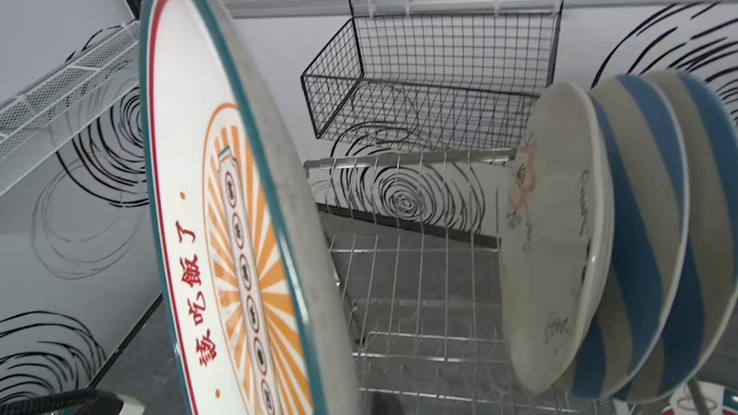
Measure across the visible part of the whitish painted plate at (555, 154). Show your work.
Actual size: about 18.2 cm
Edges: (533, 392), (579, 89)
Size in the image = sqrt((579 - 533)^2 + (392 - 89)^2) = 306 px
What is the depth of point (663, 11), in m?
0.461
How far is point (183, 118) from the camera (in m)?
0.172
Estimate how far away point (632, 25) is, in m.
0.484
